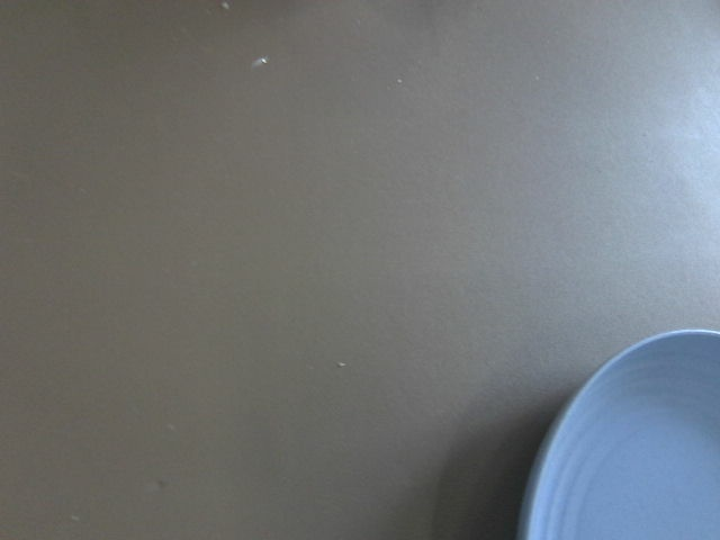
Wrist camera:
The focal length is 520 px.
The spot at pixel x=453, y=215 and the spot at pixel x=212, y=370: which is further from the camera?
spot at pixel x=453, y=215
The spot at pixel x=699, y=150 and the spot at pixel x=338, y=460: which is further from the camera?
spot at pixel x=699, y=150
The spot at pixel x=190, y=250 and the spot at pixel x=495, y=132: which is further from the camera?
spot at pixel x=495, y=132
